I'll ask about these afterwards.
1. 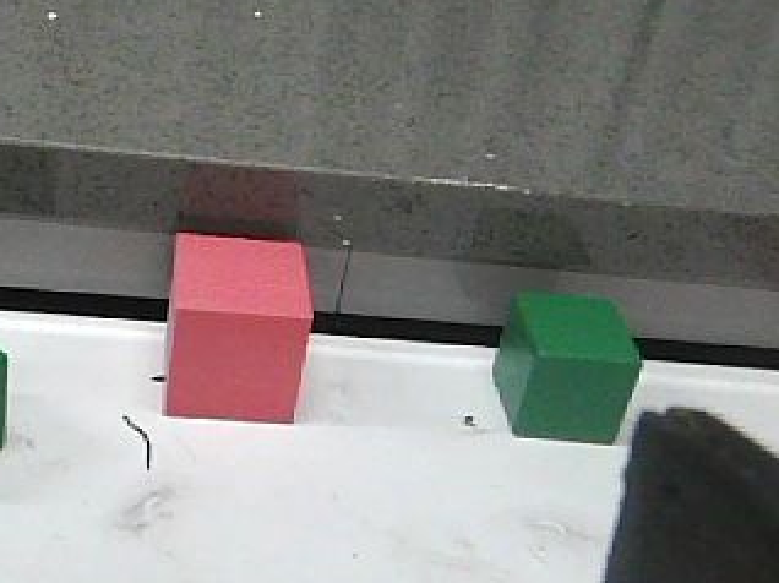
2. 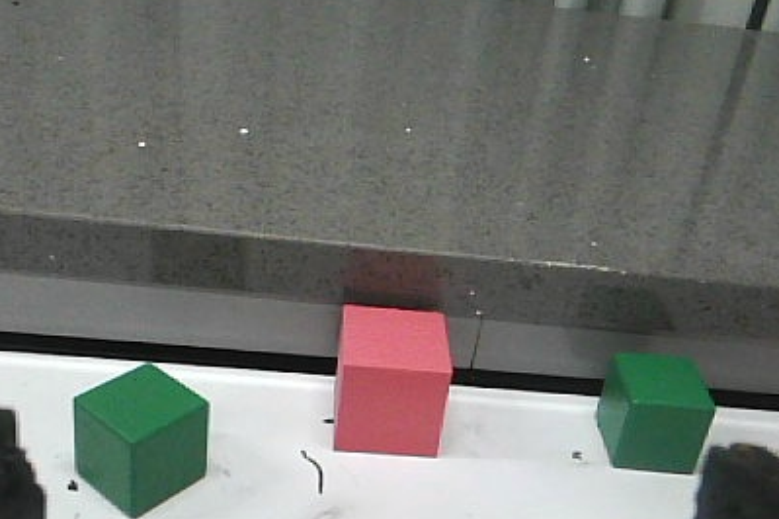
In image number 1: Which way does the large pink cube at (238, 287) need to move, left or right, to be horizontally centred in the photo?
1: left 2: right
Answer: 2
